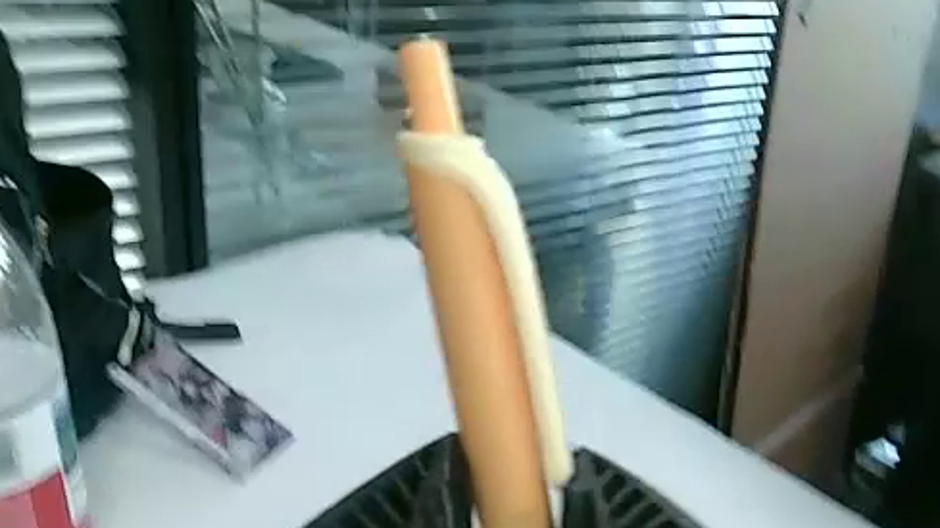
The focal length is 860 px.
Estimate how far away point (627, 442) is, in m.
0.545
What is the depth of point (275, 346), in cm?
59.6
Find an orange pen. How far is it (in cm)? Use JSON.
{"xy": [468, 221], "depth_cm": 12.4}
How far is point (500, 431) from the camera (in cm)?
12.9
